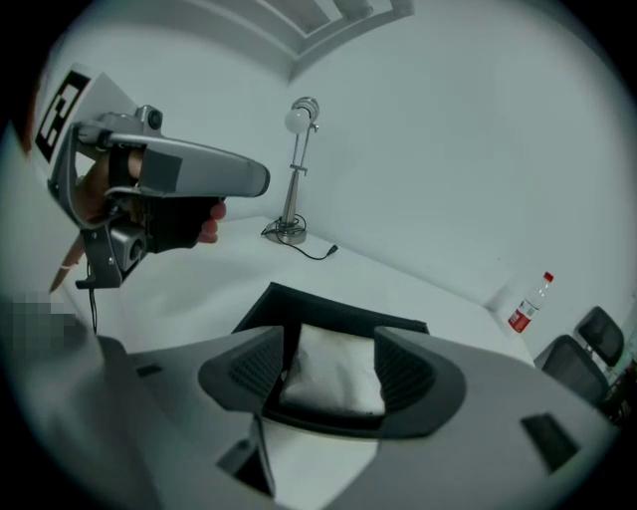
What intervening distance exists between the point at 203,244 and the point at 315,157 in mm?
503

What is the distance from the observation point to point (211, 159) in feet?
0.199

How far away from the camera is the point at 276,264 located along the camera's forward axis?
37.7 cm

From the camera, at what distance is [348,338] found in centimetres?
15.9

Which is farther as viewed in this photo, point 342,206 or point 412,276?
point 342,206

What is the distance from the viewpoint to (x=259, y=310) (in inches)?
5.64

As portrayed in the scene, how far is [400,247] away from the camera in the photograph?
47.3 centimetres

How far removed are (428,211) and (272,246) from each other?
1.635 feet

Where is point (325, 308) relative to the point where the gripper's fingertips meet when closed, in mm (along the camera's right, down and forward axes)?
(12, 8, 57)

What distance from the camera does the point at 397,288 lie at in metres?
0.390

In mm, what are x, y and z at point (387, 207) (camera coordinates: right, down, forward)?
(219, -152, 460)

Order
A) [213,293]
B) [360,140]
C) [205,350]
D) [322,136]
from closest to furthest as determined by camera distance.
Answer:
1. [205,350]
2. [213,293]
3. [360,140]
4. [322,136]

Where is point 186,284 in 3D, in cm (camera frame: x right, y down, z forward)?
(-27.4, 6.2, 24.2)

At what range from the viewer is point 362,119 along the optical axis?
1.318 ft

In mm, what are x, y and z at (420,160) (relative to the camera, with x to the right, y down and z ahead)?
(301, -282, 363)

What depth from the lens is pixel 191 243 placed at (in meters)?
0.105

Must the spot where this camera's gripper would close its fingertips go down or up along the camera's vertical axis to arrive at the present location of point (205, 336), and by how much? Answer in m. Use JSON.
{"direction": "down", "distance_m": 0.071}

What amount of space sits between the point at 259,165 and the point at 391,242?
489 millimetres

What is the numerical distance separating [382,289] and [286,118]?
1.454 feet

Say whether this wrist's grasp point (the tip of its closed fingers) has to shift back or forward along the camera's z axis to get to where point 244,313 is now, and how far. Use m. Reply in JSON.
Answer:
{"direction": "forward", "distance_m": 0.127}

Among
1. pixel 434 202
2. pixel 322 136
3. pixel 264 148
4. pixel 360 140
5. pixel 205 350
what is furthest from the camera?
pixel 264 148

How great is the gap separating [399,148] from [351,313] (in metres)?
0.501

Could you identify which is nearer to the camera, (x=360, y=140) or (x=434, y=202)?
(x=434, y=202)

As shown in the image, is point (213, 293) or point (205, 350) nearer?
point (205, 350)

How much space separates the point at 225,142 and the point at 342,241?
0.600m

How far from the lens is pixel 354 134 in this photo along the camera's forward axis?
1.427 feet

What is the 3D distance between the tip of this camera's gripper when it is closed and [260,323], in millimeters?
74
